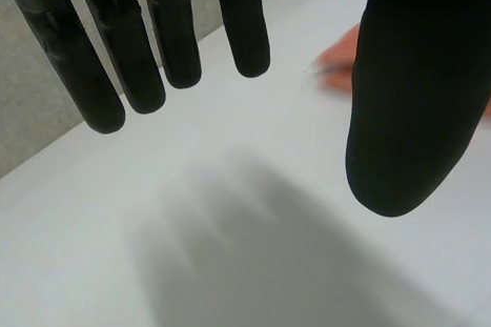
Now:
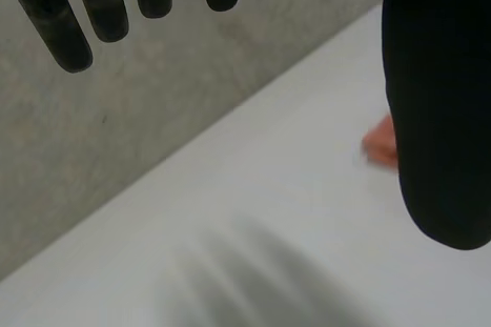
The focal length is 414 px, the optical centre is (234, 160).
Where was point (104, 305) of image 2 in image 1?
[106, 187]
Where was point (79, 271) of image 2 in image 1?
[78, 164]
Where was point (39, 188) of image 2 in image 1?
[34, 87]
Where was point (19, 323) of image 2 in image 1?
[19, 210]
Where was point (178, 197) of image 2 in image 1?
[179, 94]
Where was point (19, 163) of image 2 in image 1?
[12, 59]
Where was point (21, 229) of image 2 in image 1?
[16, 129]
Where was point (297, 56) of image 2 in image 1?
out of view
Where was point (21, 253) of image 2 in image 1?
[17, 154]
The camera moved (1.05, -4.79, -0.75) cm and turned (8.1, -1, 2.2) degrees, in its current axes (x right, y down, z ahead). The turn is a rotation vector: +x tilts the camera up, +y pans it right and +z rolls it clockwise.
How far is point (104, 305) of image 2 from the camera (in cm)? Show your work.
Same point in image 1: (106, 187)
Lens distortion: small
With the camera's turn undone = (106, 187) rotated by (-8.1, 1, -2.2) degrees = (114, 251)
Shift in y = 251 − 305 = -54 px
Pixels from centre = 251 − 160 = 91 px
Depth = (focal length × move down − pixels from centre × move ahead) / shift = (414 × (-4.79) − 91 × (-0.75)) / (-54) = (-1983.06 − (-68.25)) / (-54) = -1914.81 / (-54) = 35.5 cm
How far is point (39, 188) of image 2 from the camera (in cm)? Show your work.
Same point in image 1: (34, 87)
Lens distortion: small
With the camera's turn undone = (34, 87) rotated by (-8.1, 1, -2.2) degrees = (44, 154)
Shift in y = 154 − 188 = -34 px
Pixels from centre = 154 − 160 = -6 px
Depth = (focal length × move down − pixels from centre × move ahead) / shift = (414 × (-4.79) − (-6) × (-0.75)) / (-34) = (-1983.06 − 4.5) / (-34) = -1987.56 / (-34) = 58.5 cm
